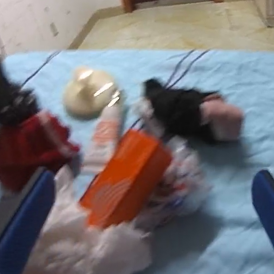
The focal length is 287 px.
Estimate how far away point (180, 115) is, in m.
0.212
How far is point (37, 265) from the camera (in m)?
0.117
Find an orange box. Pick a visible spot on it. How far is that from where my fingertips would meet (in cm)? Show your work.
Where the fingertips would meet: at (155, 180), depth ≈ 12.9 cm
Orange box: at (128, 180), depth ≈ 15.3 cm
Forward = object depth - fingertip depth = 15.3 - 12.9 = 2.4 cm
Right of the fingertips ≈ -1.5 cm
Down from the fingertips ≈ 0.7 cm
Total distance = √(forward² + right² + down²) = √(2.4² + (-1.5)² + 0.7²) = 2.9 cm
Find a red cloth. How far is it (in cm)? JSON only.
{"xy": [29, 148], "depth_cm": 20.9}
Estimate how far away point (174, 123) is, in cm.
21.6
